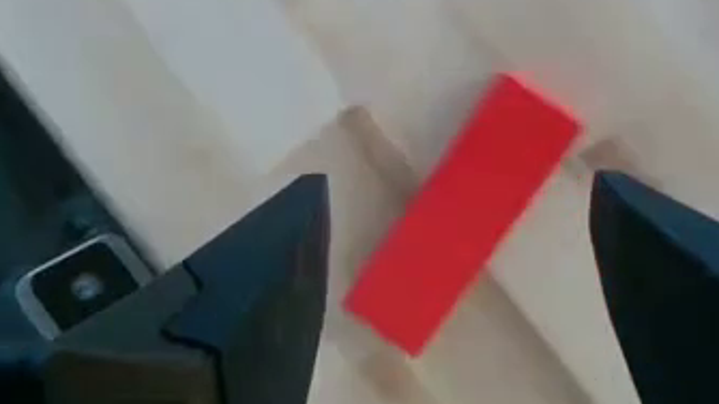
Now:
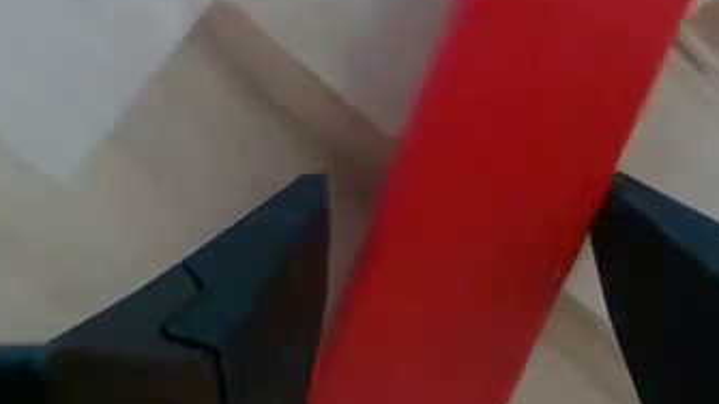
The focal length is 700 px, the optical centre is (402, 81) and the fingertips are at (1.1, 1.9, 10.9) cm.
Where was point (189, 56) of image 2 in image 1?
[337, 128]
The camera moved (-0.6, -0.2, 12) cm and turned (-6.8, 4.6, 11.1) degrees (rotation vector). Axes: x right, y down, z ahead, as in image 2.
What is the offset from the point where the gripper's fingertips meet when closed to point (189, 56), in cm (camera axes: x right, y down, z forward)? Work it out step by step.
In image 1: (337, 128)
Lens distortion: small
Without the rotation = (337, 128) rotated by (6.8, -4.6, -11.1) degrees = (283, 63)
Parallax in x = 283 - 189 = 94 px
Pixels from centre = 283 - 402 = -119 px
Depth = (focal length × move right - pixels from centre × move ahead) / parallax = (700 × (-0.6) - (-119) × 12) / 94 = (-420 - (-1428)) / 94 = 1008 / 94 = 10.7 cm
Right of the camera = (x - centre x) × depth / focal length = (189 - 402) × 10.7 / 700 = -3.3 cm
Down from the camera = (y - centre y) × depth / focal length = (56 - 81) × 10.7 / 700 = -0.4 cm
Offset = (right, down, depth) - fingertips = (-3.3, -0.4, 10.7) - (1.1, 1.9, 10.9) = (-4.4, -2.3, -0.2) cm
Between the fingers? no
